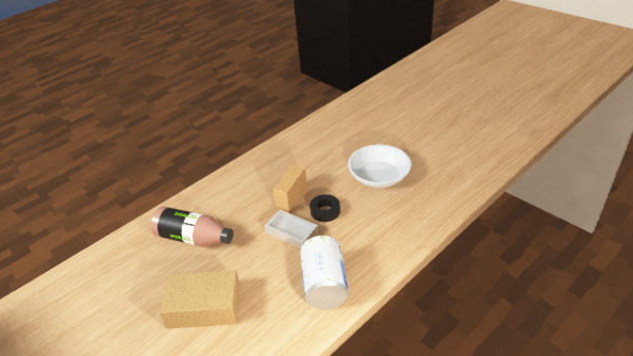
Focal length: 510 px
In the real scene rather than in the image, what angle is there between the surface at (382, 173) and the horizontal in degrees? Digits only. 0
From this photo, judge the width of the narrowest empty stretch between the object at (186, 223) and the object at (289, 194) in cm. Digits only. 11.4
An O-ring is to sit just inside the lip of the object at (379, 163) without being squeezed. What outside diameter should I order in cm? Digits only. 12.6
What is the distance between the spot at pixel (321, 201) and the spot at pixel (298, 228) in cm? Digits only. 8.2
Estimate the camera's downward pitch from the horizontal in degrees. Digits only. 40
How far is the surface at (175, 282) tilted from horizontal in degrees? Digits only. 0
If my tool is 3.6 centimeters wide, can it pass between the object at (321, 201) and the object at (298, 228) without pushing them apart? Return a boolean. false
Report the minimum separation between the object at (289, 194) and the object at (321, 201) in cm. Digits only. 3.4
